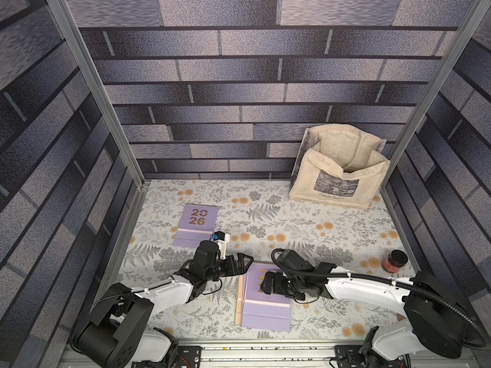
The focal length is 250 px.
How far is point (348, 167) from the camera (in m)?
1.12
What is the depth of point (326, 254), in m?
0.98
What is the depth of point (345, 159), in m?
1.12
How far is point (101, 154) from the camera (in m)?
0.96
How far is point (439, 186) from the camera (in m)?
0.89
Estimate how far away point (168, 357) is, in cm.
66.0
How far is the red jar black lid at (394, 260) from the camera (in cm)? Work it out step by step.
Actual size ≈ 9.4 cm
Endpoints: (385, 270), (404, 251)
Size in the image = √((404 - 385)² + (270 - 251)²) = 27 px
Distance = focal length × actual size / size in the image = 250 × 9.4 / 27 = 87.0 cm
